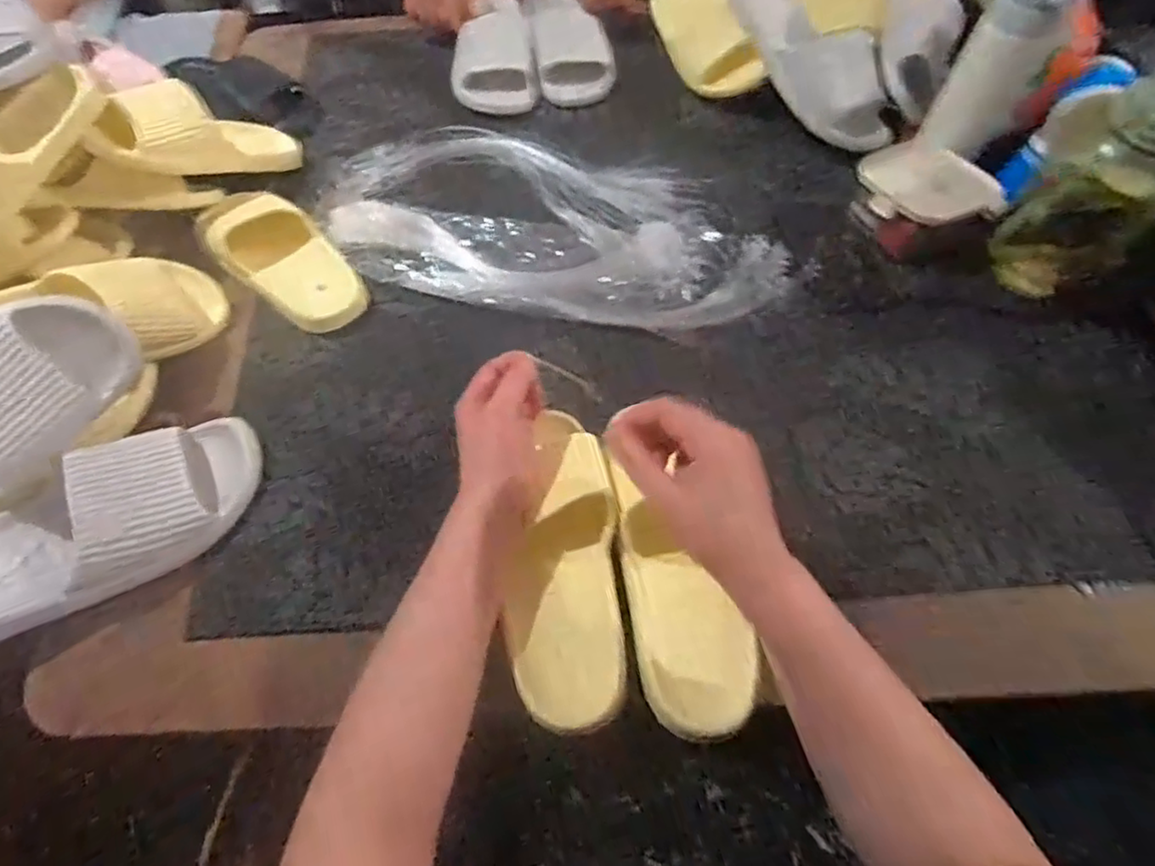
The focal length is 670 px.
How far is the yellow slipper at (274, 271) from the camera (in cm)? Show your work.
Edge pixels: (223, 200), (348, 325)
Real size across the line of sight ~ 19.0 cm
Size in pixels = sqrt((348 - 223)**2 + (325 - 200)**2) = 177 px
Depth = focal length * real size / size in pixels = 670 * 19.0 / 177 = 71.9 cm
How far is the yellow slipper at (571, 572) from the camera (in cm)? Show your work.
Edge pixels: (550, 411), (569, 734)
Real size across the line of sight ~ 24.9 cm
Size in pixels = sqrt((569 - 550)**2 + (734 - 411)**2) = 324 px
Depth = focal length * real size / size in pixels = 670 * 24.9 / 324 = 51.5 cm
